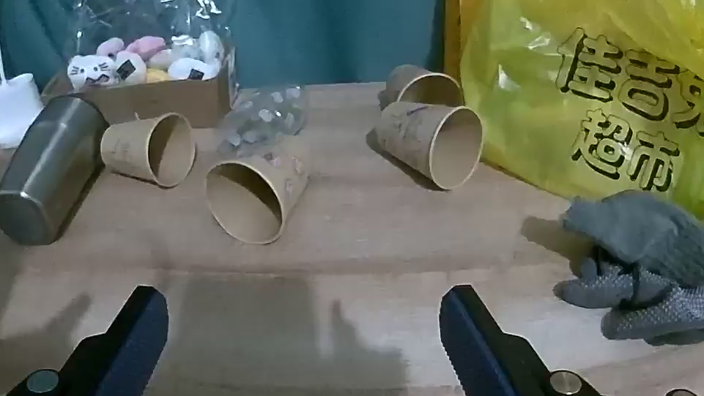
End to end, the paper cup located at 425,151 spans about 3.9 inches.
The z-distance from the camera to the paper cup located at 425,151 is 14.3 inches.
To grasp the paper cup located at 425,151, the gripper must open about 2.4 inches.
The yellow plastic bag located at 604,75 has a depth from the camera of 12.8 inches.
